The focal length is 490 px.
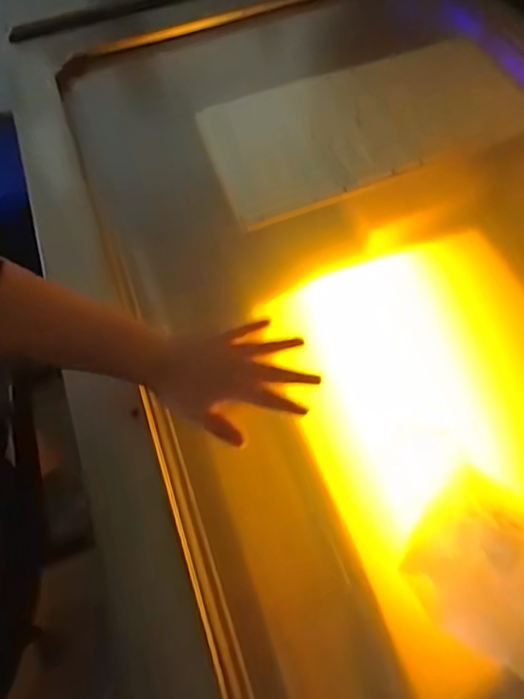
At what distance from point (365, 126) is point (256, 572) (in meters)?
0.630

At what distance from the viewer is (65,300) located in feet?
1.439

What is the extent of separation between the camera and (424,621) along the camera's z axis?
65.0 cm

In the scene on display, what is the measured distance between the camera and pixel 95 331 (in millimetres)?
457

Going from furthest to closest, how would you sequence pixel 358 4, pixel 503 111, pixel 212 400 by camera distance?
pixel 358 4
pixel 503 111
pixel 212 400

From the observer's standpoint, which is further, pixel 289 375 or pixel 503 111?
pixel 503 111

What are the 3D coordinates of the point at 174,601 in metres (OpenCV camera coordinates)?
(-0.099, 0.292, 0.693)

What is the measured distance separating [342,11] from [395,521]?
85.0 centimetres

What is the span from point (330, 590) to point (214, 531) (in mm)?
167

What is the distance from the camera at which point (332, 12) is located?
0.781m

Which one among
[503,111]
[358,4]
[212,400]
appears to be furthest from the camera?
[358,4]

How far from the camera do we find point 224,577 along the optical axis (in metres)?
0.707

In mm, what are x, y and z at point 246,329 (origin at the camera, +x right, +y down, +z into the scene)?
(-13, -31, 556)

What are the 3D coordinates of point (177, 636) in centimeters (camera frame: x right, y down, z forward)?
(-9.3, 32.6, 68.5)

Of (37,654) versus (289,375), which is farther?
(37,654)

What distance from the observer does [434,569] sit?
0.667m

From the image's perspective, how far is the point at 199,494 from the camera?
747 mm

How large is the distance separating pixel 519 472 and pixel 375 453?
18.7cm

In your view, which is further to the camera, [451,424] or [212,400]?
[451,424]

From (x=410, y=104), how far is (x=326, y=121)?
0.126 metres

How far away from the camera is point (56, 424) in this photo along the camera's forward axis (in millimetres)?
711

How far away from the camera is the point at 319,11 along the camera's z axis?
0.779m

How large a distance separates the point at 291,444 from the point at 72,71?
0.691 meters
